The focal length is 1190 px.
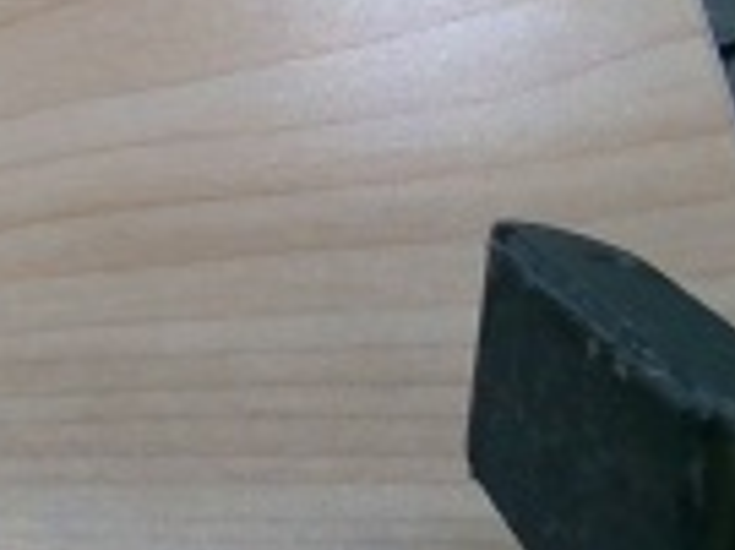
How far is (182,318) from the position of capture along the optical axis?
145 mm

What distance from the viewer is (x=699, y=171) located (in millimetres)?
158

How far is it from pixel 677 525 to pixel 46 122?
11.5 centimetres

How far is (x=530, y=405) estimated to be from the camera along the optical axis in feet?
0.31

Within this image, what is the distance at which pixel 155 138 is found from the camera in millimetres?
163

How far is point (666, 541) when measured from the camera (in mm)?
79

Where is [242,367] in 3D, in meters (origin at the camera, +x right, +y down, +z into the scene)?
(-0.015, 0.011, 0.141)

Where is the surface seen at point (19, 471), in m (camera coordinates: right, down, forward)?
(-0.040, 0.023, 0.132)

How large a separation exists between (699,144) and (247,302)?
60 millimetres

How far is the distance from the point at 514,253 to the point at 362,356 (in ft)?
0.16

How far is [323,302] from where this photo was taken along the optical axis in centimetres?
14.7

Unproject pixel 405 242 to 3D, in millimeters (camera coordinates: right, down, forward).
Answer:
(4, -4, 152)

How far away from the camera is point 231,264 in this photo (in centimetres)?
15.0

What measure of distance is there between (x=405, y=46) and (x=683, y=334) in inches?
3.77

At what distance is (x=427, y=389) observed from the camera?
14.0 centimetres

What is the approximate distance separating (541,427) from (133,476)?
5.6 cm

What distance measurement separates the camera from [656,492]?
0.262 ft
